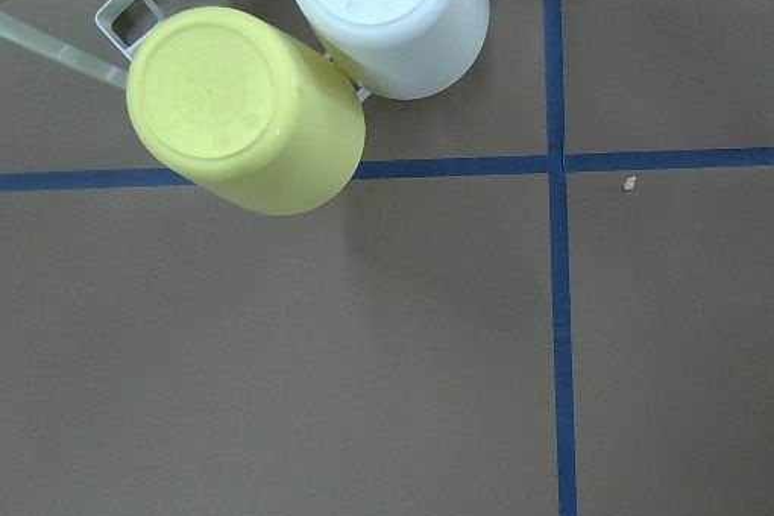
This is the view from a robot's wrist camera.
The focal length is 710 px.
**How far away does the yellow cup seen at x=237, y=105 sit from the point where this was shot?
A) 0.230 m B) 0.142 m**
A

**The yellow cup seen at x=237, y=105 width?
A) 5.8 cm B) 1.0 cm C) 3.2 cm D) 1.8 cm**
A

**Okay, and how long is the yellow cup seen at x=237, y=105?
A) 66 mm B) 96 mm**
B

